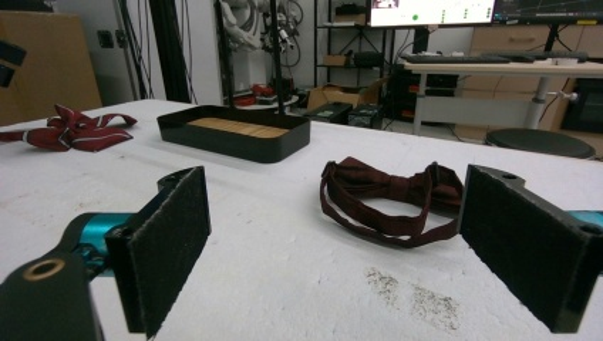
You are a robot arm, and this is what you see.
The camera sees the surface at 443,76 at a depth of two hundred forty-one centimetres.
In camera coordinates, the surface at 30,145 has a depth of forty-one centimetres.
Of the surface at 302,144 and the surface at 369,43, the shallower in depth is the surface at 302,144.
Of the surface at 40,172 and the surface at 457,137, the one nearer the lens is the surface at 40,172.
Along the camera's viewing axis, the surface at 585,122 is two hundred one centimetres out.
